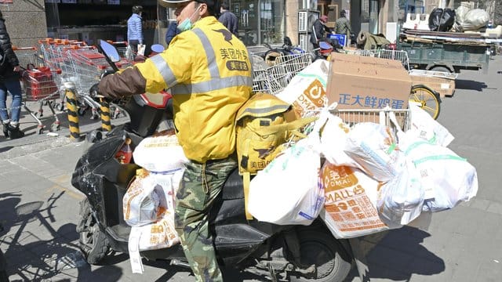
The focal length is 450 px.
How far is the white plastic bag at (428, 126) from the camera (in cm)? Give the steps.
Opposite edges: (408, 102), (452, 140)
True span ≈ 39.2 cm
Apparent span = √((452 - 408)² + (140 - 102)²) = 58 px
Depth = focal length · true span / apparent span = 450 · 39.2 / 58 = 304.1 cm
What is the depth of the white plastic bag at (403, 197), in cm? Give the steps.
Opposite edges: (400, 156), (400, 227)
True span ≈ 38.0 cm
Apparent span = 227 - 156 = 71 px
Depth = focal length · true span / apparent span = 450 · 38.0 / 71 = 240.8 cm
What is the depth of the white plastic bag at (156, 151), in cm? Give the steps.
Opposite edges: (132, 157), (186, 157)
True span ≈ 36.1 cm
Apparent span = 186 - 132 = 54 px
Depth = focal length · true span / apparent span = 450 · 36.1 / 54 = 300.8 cm
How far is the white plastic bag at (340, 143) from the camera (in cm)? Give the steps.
Opposite edges: (327, 111), (342, 165)
True span ≈ 31.3 cm
Apparent span = √((342 - 327)² + (165 - 111)²) = 56 px
Depth = focal length · true span / apparent span = 450 · 31.3 / 56 = 251.5 cm
